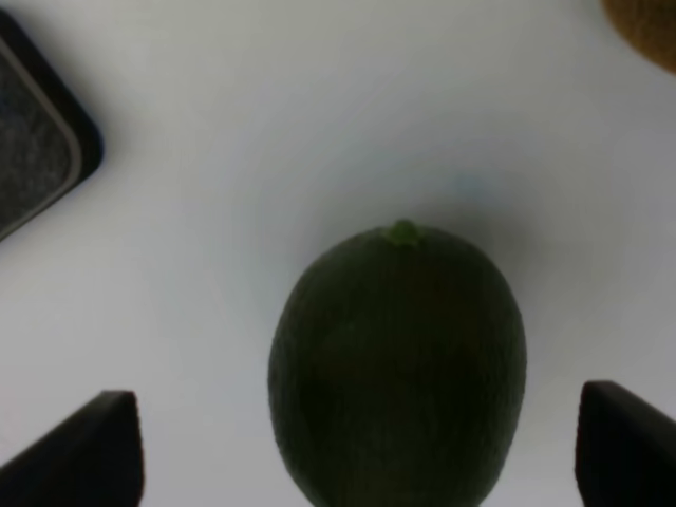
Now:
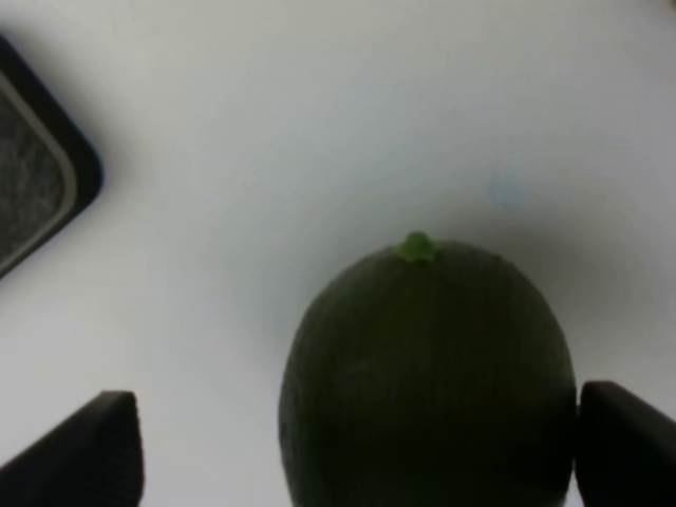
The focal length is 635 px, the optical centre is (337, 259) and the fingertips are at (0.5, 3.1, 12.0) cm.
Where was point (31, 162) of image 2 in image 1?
[41, 137]
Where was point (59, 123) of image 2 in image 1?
[66, 102]
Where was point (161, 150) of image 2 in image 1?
[158, 129]
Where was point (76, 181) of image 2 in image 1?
[81, 155]
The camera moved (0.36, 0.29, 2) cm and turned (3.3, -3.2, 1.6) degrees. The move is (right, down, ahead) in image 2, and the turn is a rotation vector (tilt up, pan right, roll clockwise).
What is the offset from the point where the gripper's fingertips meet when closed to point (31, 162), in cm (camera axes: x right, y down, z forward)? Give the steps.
In image 1: (41, 137)
Lens distortion: small
Corrected for the turn = (41, 137) rotated by (-3.3, 3.2, -1.6) degrees = (83, 185)
Shift in x = 83 - 31 = 52 px
Pixels from centre = 83 - 337 = -254 px
Depth = (focal length · move right - pixels from centre · move ahead) / shift = (635 · 0.36 - (-254) · 2) / 52 = (228.6 - (-508)) / 52 = 736.6 / 52 = 14.2 cm
Right of the camera = (x - centre x) · depth / focal length = (31 - 337) · 14.2 / 635 = -6.8 cm
Down from the camera = (y - centre y) · depth / focal length = (162 - 259) · 14.2 / 635 = -2.2 cm
Offset = (right, down, depth) - fingertips = (-6.8, -2.2, 14.2) - (0.5, 3.1, 12.0) = (-7.3, -5.3, 2.2) cm
If I closed now, would that point be between the fingertips? no
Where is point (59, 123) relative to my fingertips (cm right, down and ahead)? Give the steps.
In image 1: (66, 102)
Lens distortion: small
Corrected for the turn = (66, 102) rotated by (-3.3, 3.2, -1.6) degrees = (106, 150)
Shift in x = 106 - 59 = 47 px
Pixels from centre = 106 - 337 = -231 px
Depth = (focal length · move right - pixels from centre · move ahead) / shift = (635 · 0.36 - (-231) · 2) / 47 = (228.6 - (-462)) / 47 = 690.6 / 47 = 14.7 cm
Right of the camera = (x - centre x) · depth / focal length = (59 - 337) · 14.7 / 635 = -6.4 cm
Down from the camera = (y - centre y) · depth / focal length = (123 - 259) · 14.7 / 635 = -3.1 cm
Offset = (right, down, depth) - fingertips = (-6.4, -3.1, 14.7) - (0.5, 3.1, 12.0) = (-6.9, -6.2, 2.7) cm
If I closed now, would that point be between the fingertips? no
